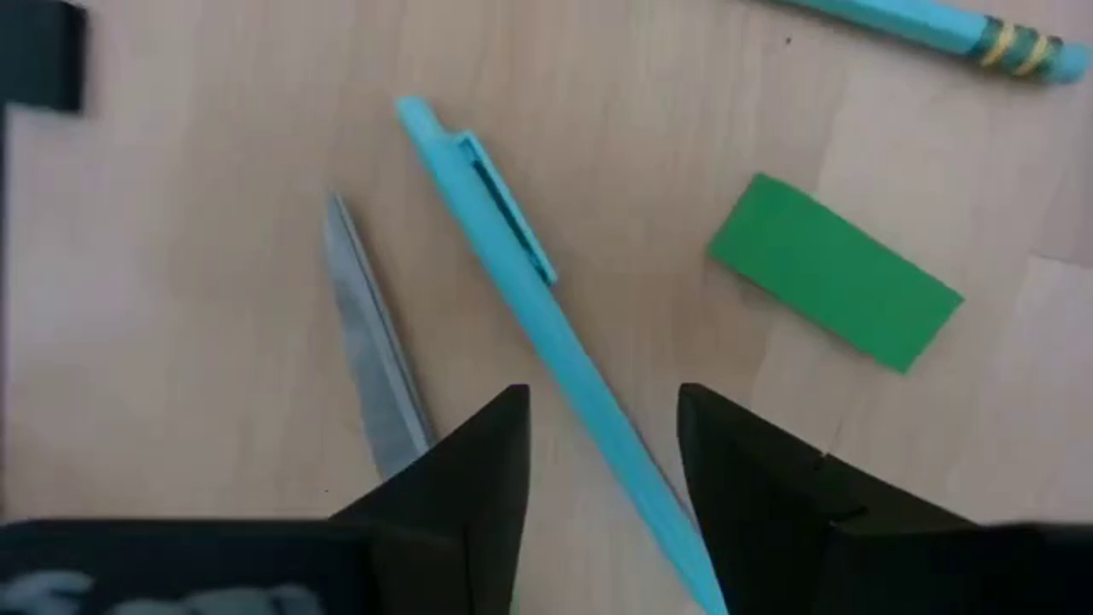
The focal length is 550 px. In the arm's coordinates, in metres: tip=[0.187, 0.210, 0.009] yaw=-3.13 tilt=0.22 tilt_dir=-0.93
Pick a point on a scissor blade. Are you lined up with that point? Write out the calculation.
Scissor blade: at (378, 369)
Going straight down, the gripper lands at: (604, 379)
Error right in the image ≈ -0.053 m
Error up in the image ≈ 0.000 m
Image right, in the arm's axes = (cos(yaw), sin(yaw)) = (cos(-3.13), sin(-3.13)) = (-1.000, -0.012)
Image up, in the arm's axes = (-sin(yaw), cos(yaw)) = (0.012, -1.000)
Move = error right × image right + error up × image up = -0.053 × (-1.000, -0.012) + 0.000 × (0.012, -1.000) = (0.053, 0.001) m
Goal = tip + move = (0.187, 0.210) + (0.053, 0.001) = (0.240, 0.211) m
Distance to move = √(0.053² + 0.001²) = 0.053 m
Lined up (within 0.02 m)? 0.053 ≥ 0.02, so no
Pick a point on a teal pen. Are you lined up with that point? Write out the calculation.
Teal pen: at (531, 292)
Going straight down, the gripper lands at: (604, 379)
Error right in the image ≈ -0.016 m
Error up in the image ≈ 0.019 m
Image right, in the arm's axes = (cos(yaw), sin(yaw)) = (cos(-3.13), sin(-3.13)) = (-1.000, -0.012)
Image up, in the arm's axes = (-sin(yaw), cos(yaw)) = (0.012, -1.000)
Move = error right × image right + error up × image up = -0.016 × (-1.000, -0.012) + 0.019 × (0.012, -1.000) = (0.016, -0.019) m
Goal = tip + move = (0.187, 0.210) + (0.016, -0.019) = (0.203, 0.191) m
Distance to move = √(0.016² + (-0.019)²) = 0.025 m
Lined up (within 0.02 m)? 0.025 ≥ 0.02, so no
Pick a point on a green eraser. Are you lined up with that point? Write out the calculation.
Green eraser: at (835, 272)
Going straight down, the gripper lands at: (604, 379)
Error right in the image ≈ 0.047 m
Error up in the image ≈ 0.024 m
Image right, in the arm's axes = (cos(yaw), sin(yaw)) = (cos(-3.13), sin(-3.13)) = (-1.000, -0.012)
Image up, in the arm's axes = (-sin(yaw), cos(yaw)) = (0.012, -1.000)
Move = error right × image right + error up × image up = 0.047 × (-1.000, -0.012) + 0.024 × (0.012, -1.000) = (-0.047, -0.025) m
Goal = tip + move = (0.187, 0.210) + (-0.047, -0.025) = (0.140, 0.185) m
Distance to move = √((-0.047)² + (-0.025)²) = 0.053 m
Lined up (within 0.02 m)? 0.053 ≥ 0.02, so no
